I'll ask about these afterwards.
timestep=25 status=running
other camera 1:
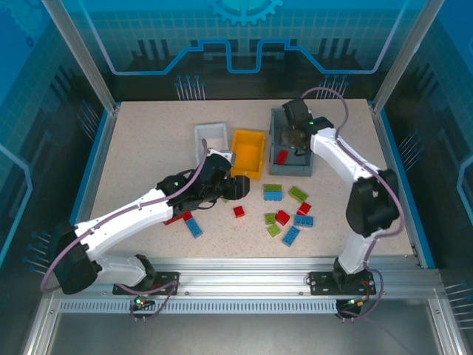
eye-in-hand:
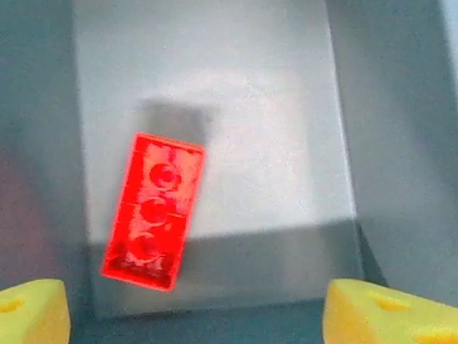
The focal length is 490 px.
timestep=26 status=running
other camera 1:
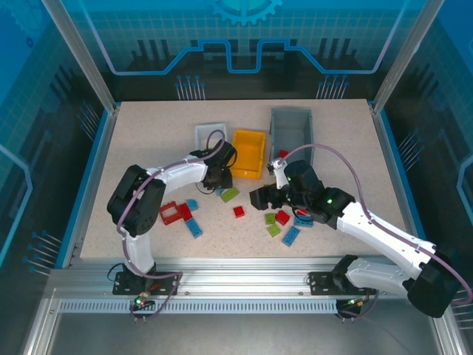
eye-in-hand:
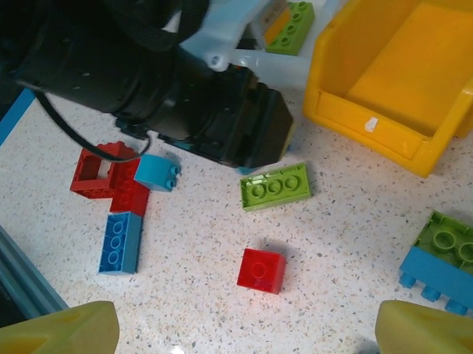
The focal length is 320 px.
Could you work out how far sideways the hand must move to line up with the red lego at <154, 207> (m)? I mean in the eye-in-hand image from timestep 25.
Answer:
It's 0.017 metres to the left.
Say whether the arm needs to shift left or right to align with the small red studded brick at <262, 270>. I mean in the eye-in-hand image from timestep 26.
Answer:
That's right.
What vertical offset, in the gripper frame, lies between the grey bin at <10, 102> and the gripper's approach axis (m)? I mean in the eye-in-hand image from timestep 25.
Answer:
Jog 0.004 metres up.
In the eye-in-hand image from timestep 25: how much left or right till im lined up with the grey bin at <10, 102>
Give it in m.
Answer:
Roughly 0.062 metres to the left.
